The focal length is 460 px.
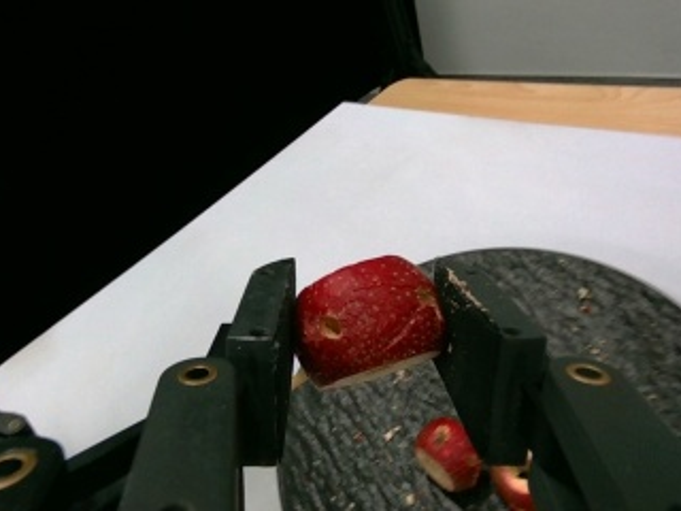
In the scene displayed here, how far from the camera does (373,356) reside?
0.082 m

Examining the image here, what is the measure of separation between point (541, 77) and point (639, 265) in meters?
1.253

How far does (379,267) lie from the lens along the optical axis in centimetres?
8.7

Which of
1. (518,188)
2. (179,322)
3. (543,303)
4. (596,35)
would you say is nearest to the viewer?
(543,303)

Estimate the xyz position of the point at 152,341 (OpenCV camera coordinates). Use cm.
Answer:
(-16.2, 7.4, 39.1)

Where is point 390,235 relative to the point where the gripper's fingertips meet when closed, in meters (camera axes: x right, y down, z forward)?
(0.034, -0.022, 0.256)

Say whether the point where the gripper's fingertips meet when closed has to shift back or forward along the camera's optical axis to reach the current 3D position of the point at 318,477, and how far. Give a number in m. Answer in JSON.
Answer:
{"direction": "forward", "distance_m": 0.116}

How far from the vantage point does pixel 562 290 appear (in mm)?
249

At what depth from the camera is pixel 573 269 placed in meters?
0.253

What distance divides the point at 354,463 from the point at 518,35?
4.511ft

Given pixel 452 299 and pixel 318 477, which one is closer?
pixel 452 299

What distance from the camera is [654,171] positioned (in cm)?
30.8

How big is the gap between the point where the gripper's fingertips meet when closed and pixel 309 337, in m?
0.032

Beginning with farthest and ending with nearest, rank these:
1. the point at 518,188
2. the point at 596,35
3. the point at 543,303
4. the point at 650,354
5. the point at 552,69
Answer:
the point at 552,69
the point at 596,35
the point at 518,188
the point at 543,303
the point at 650,354

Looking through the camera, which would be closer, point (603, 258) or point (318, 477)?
point (318, 477)

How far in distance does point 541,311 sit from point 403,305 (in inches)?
7.60

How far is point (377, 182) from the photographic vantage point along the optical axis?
43.1cm

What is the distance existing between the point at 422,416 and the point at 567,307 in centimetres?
9.4

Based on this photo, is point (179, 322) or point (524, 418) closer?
point (524, 418)

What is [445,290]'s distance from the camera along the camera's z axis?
86mm

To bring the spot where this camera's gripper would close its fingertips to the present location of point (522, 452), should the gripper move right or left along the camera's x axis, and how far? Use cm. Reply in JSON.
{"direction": "right", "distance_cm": 2.3}

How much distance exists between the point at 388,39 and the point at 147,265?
90.7 cm

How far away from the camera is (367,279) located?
8.4 centimetres

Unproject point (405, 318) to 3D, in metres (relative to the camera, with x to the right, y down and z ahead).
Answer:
(0.011, 0.011, 0.082)

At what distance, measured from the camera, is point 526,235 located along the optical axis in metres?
0.313

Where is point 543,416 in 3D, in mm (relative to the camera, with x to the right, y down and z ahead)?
(28, 22, 65)

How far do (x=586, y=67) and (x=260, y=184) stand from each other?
1.122 meters
